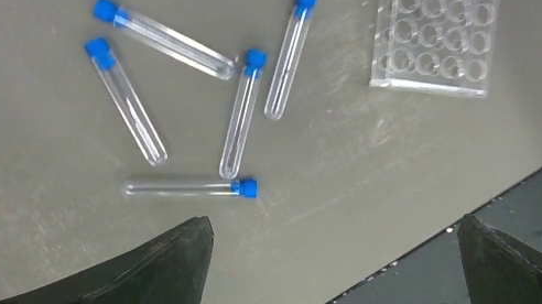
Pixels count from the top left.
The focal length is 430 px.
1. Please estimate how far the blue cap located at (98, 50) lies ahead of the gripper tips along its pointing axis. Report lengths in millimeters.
140
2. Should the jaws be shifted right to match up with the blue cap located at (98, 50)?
No.
